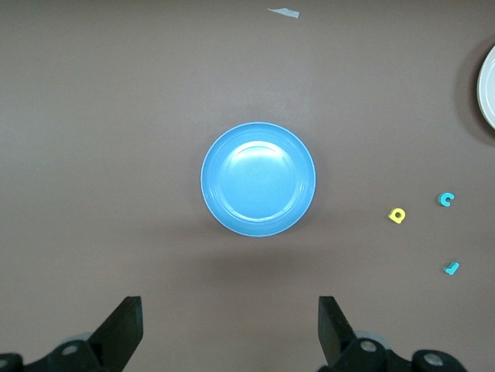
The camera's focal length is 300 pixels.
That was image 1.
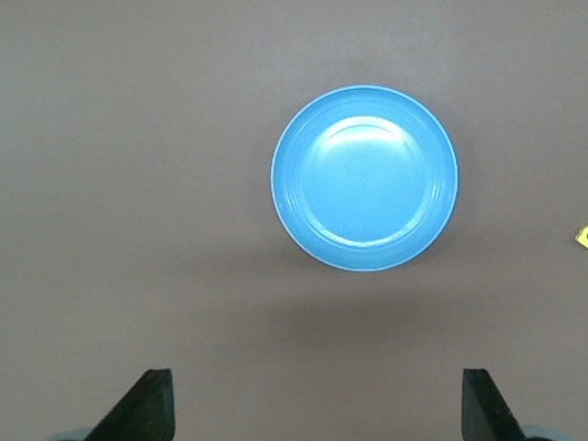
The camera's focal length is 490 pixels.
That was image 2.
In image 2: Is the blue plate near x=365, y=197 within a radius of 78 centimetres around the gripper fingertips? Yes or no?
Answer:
Yes
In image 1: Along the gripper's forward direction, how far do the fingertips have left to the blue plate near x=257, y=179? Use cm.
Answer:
The blue plate near x=257, y=179: 37.6 centimetres.
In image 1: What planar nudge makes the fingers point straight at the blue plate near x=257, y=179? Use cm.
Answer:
2.4 centimetres right and 4.7 centimetres up to line up with the blue plate near x=257, y=179.
